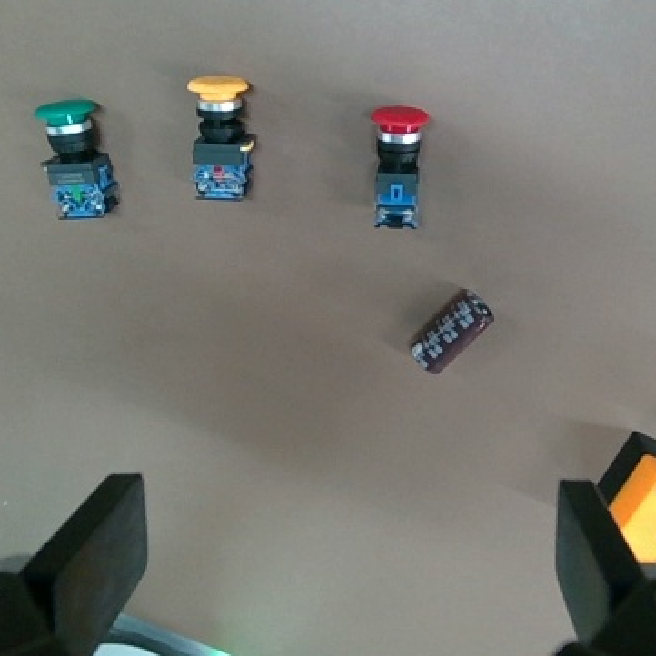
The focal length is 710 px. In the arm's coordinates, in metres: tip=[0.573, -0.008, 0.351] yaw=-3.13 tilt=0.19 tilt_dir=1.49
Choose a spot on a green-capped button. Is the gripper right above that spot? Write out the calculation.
Green-capped button: pixel (69, 111)
Going straight down, the gripper lands at: (390, 187)
Gap right in the image ≈ -0.212 m
Gap up in the image ≈ 0.052 m
Image right, in the arm's axes = (cos(yaw), sin(yaw)) = (cos(-3.13), sin(-3.13)) = (-1.000, -0.012)
Image up, in the arm's axes = (-sin(yaw), cos(yaw)) = (0.012, -1.000)
Move = gap right × image right + gap up × image up = -0.212 × (-1.000, -0.012) + 0.052 × (0.012, -1.000) = (0.213, -0.049) m
Target = tip + move = (0.573, -0.008) + (0.213, -0.049) = (0.786, -0.057) m
Distance to move = √(0.213² + (-0.049)²) = 0.219 m
Lined up (within 0.02 m)? 0.219 ≥ 0.02, so no
